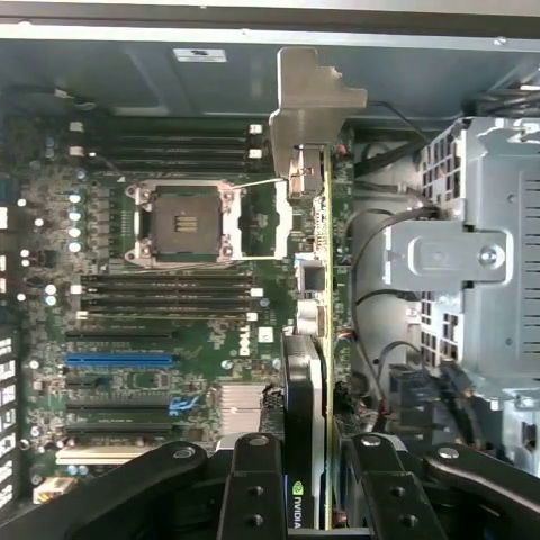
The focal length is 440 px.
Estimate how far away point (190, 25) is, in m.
0.230
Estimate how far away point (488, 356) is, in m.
0.307
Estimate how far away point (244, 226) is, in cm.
37.5
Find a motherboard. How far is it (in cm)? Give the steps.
Location: (169, 267)
Endpoints: (14, 309), (348, 309)
Apparent span = 348 - 14 = 334 px
Actual span ≈ 28.6 cm
Depth = focal length * actual span / apparent span = 440 * 28.6 / 334 = 37.7 cm
